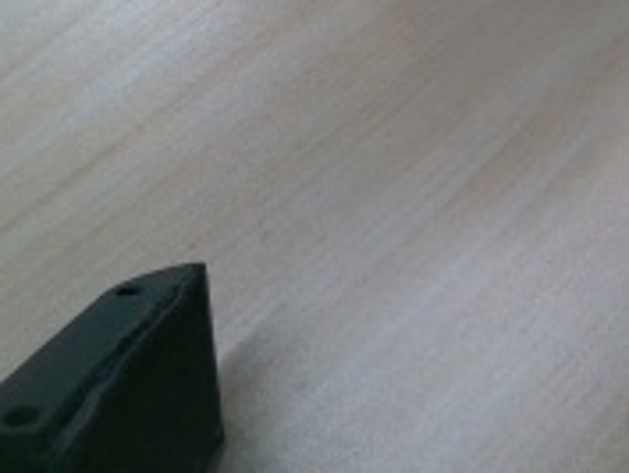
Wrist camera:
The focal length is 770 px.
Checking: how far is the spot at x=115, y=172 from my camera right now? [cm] 14.1
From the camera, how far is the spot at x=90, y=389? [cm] 7.3
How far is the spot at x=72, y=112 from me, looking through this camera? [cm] 14.8
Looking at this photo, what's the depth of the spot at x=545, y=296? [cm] 11.9
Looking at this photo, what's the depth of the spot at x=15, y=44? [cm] 15.7
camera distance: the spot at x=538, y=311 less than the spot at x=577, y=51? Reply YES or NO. YES
